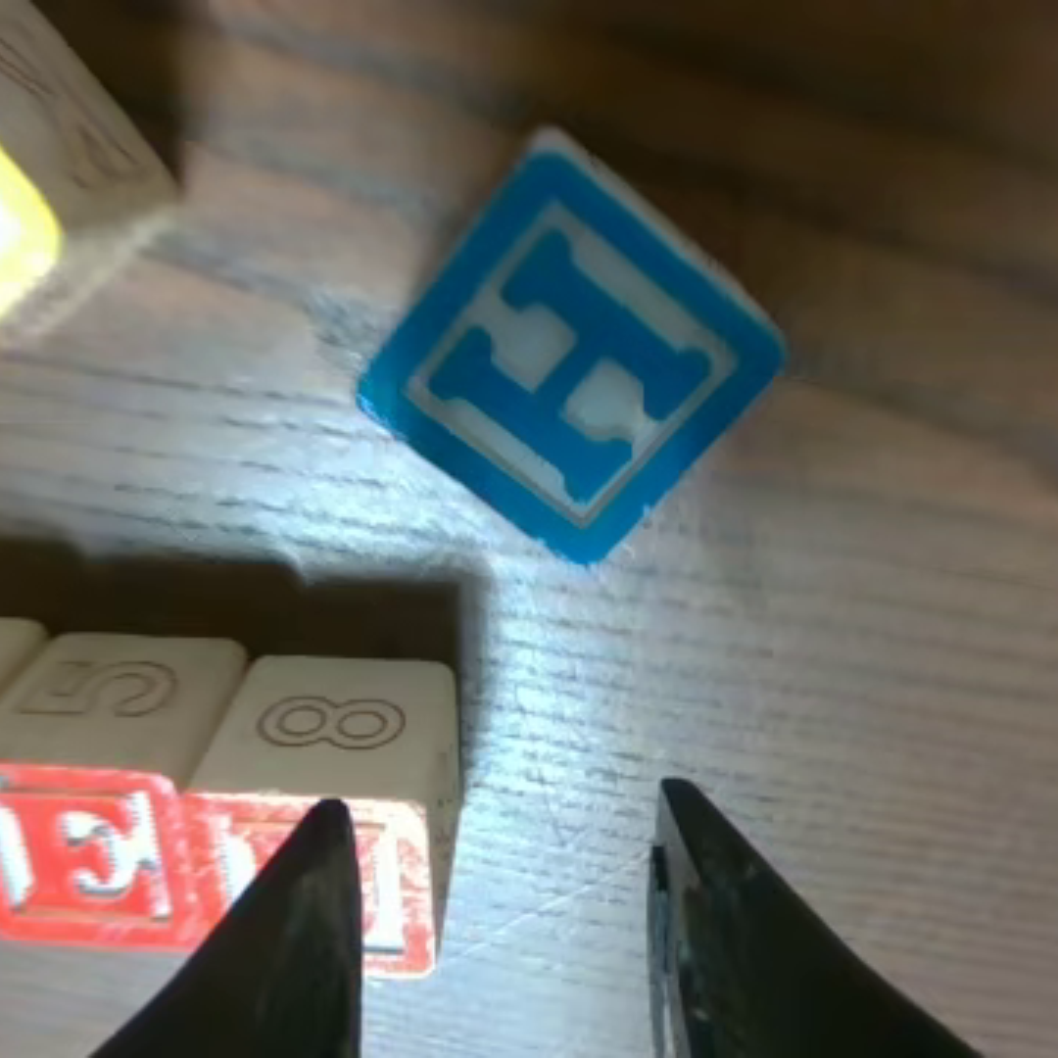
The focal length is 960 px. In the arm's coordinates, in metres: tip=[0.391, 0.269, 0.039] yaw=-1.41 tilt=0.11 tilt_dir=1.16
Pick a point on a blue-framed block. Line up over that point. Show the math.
Blue-framed block: at (571, 318)
Where the gripper would land: (512, 652)
Offset right in the image ≈ 0.007 m
Offset up in the image ≈ 0.054 m
Image right, in the arm's axes = (cos(yaw), sin(yaw)) = (cos(-1.41), sin(-1.41)) = (0.160, -0.987)
Image up, in the arm's axes = (-sin(yaw), cos(yaw)) = (0.987, 0.160)
Move = offset right · image right + offset up · image up = 0.007 · (0.160, -0.987) + 0.054 · (0.987, 0.160) = (0.054, 0.002) m
Target = tip + move = (0.391, 0.269) + (0.054, 0.002) = (0.445, 0.271) m
Distance to move = √(0.054² + 0.002²) = 0.054 m
Lined up already (within 0.02 m)? 0.054 ≥ 0.02, so no
